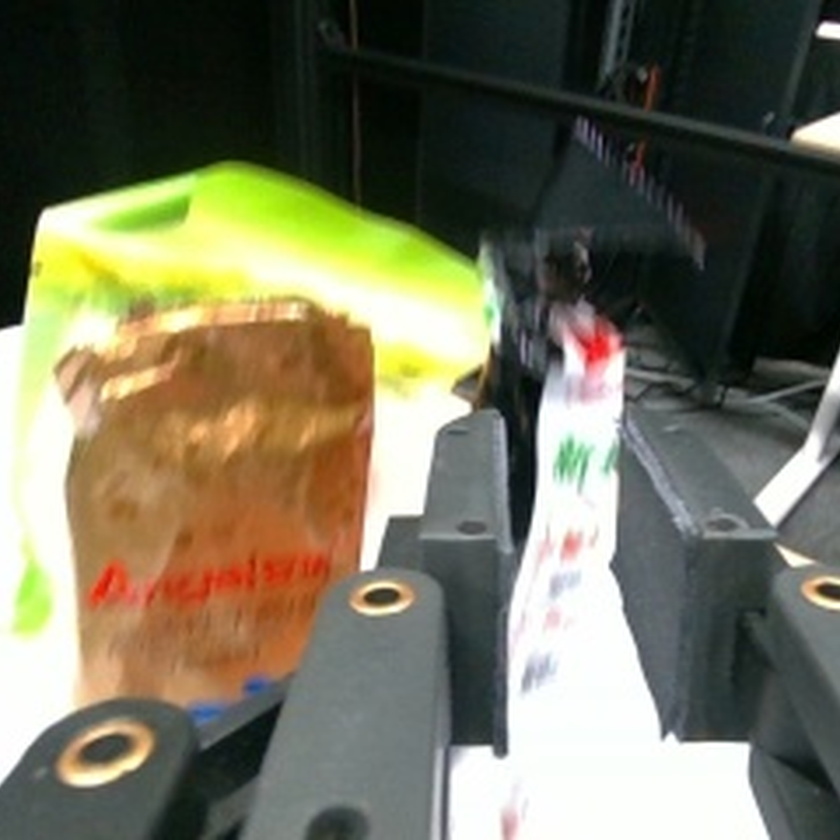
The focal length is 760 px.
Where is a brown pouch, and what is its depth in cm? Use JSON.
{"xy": [222, 393], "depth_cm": 19.4}
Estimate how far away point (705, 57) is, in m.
1.709
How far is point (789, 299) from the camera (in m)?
1.978
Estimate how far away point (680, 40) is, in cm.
180.8
